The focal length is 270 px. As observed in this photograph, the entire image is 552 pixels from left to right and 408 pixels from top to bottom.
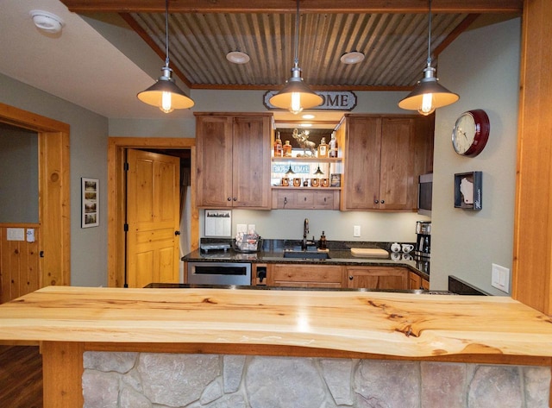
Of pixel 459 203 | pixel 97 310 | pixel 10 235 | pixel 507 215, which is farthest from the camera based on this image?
pixel 10 235

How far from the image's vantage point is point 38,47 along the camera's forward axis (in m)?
1.71

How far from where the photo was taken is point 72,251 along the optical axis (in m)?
2.78

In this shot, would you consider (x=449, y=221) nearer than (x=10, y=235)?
Yes

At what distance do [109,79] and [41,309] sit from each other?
1891 mm

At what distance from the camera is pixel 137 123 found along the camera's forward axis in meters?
3.30

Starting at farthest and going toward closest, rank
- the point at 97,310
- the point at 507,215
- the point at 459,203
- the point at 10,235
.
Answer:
the point at 10,235
the point at 459,203
the point at 507,215
the point at 97,310

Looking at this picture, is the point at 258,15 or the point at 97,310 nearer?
the point at 97,310

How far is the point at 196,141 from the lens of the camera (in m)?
3.07

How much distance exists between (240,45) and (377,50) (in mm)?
1137

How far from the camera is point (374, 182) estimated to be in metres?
3.00

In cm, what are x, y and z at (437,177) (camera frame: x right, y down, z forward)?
(117, -19, 198)

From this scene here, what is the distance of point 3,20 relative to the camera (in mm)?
1469

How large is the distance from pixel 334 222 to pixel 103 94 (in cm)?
275

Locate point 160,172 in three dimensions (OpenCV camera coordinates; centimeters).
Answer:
(-169, -47, 403)

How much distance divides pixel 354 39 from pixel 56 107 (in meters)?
2.75

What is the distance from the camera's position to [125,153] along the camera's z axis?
11.4ft

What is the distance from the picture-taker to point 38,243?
2727mm

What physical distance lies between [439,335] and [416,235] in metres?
2.65

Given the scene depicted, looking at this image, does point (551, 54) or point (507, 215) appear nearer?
point (551, 54)

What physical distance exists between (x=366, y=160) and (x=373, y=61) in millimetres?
963

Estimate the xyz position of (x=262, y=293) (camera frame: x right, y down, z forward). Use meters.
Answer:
(-0.06, 0.41, 1.25)

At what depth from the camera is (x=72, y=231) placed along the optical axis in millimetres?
2797
